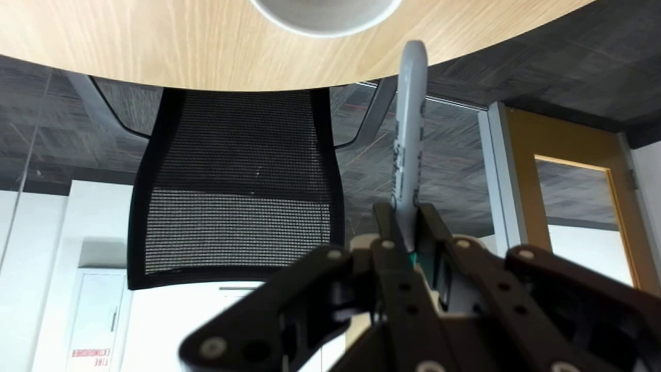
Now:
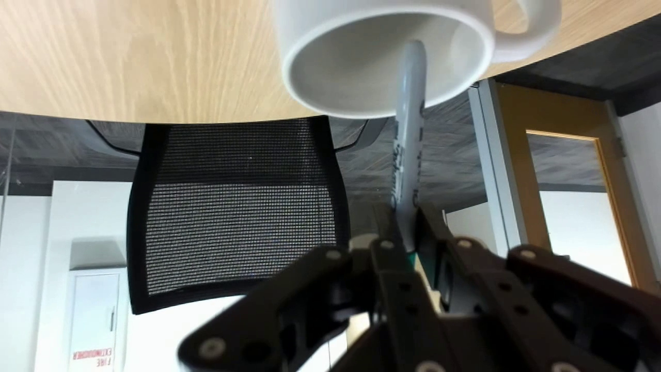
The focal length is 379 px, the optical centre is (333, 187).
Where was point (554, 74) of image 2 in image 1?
[564, 102]
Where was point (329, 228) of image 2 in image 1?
[324, 223]
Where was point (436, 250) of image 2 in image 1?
on the gripper
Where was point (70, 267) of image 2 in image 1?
[79, 265]
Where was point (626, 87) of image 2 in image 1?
[638, 119]
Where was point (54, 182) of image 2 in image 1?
[73, 181]
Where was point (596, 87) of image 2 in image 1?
[607, 117]
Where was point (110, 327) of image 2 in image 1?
[111, 327]
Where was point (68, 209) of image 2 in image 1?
[83, 208]
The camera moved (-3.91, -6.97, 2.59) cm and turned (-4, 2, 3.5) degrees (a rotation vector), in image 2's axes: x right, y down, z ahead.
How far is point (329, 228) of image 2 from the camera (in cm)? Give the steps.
Same point in image 1: (324, 223)
Lens distortion: small
Without the rotation = (324, 223) rotated by (4, -2, -3.5) degrees = (312, 197)
Shift in y = 197 − 228 = -31 px
Pixels from centre = 197 − 187 = 10 px
Depth = (focal length × move down − pixels from centre × move ahead) / shift = (379 × (-6.97) − 10 × 2.59) / (-31) = (-2641.63 − 25.9) / (-31) = -2667.53 / (-31) = 86.0 cm
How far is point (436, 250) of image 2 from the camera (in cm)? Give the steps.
Same point in image 1: it moves with the camera, so can't triangulate
Depth by eye ≈ 14.0 cm
